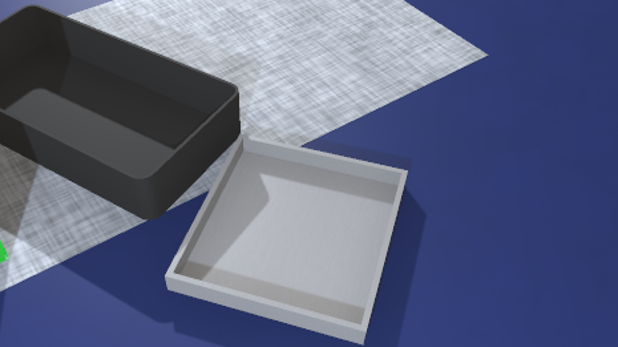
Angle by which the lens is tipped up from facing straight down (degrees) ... 45°
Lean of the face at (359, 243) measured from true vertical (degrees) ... 90°
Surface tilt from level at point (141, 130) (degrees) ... 0°
